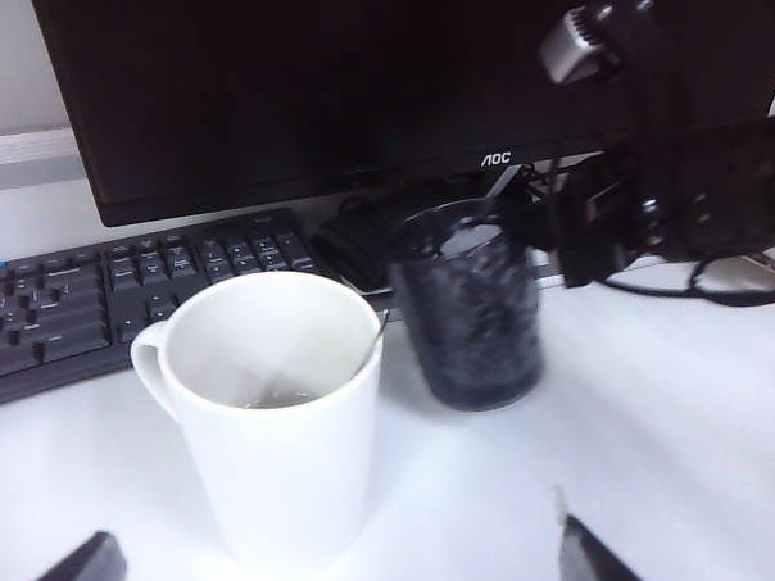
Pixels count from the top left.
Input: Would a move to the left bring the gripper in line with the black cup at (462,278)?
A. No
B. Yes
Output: A.
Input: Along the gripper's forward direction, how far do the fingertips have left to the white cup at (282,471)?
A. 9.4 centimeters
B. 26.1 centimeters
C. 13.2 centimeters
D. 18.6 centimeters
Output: A.
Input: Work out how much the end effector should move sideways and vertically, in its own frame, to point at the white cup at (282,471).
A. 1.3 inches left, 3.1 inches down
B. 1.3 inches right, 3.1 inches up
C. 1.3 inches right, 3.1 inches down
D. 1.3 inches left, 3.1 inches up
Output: A.
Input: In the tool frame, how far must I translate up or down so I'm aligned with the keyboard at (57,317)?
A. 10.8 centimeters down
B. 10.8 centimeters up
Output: A.
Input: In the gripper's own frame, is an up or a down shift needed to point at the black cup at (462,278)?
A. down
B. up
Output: A.
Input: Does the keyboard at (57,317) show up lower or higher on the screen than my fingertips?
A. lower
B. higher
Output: B.
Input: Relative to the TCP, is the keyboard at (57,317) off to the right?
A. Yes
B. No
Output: B.
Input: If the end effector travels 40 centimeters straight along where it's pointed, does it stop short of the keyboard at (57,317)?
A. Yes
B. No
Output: B.
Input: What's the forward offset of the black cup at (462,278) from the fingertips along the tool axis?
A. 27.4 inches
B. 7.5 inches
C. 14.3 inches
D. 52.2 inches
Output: B.
